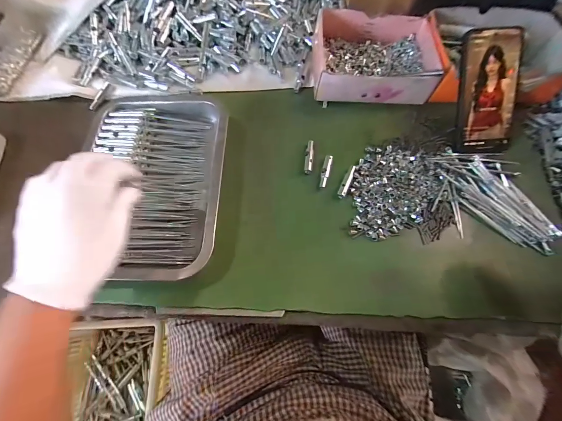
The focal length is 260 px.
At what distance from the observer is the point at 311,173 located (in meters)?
0.372

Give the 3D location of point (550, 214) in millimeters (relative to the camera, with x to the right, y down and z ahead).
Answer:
(367, 5, 356)

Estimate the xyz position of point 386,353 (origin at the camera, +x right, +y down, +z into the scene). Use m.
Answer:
(0.158, 0.214, 0.391)

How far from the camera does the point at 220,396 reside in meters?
0.374

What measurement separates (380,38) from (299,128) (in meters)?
0.208

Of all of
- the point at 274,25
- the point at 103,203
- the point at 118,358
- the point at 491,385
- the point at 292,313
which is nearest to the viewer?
the point at 103,203

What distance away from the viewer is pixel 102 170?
0.780 feet

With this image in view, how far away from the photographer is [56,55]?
1.460 feet

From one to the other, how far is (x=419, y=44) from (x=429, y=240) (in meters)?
0.312

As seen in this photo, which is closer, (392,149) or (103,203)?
(103,203)

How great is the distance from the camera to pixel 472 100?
14.10 inches

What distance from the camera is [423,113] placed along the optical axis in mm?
395

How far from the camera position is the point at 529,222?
0.337 meters

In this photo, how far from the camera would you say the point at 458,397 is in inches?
29.32

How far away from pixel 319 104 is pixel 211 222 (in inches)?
10.10

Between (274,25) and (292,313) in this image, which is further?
(274,25)

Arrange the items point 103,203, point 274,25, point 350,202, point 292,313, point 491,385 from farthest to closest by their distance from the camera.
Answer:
point 491,385
point 274,25
point 350,202
point 292,313
point 103,203

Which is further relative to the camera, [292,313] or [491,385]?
[491,385]

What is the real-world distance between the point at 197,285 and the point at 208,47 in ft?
1.283

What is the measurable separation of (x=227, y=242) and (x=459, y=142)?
13.83 inches

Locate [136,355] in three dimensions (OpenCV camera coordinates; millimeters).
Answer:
(-422, 424, 765)

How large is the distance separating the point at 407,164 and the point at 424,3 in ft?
1.159

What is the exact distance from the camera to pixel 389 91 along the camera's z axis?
1.275ft
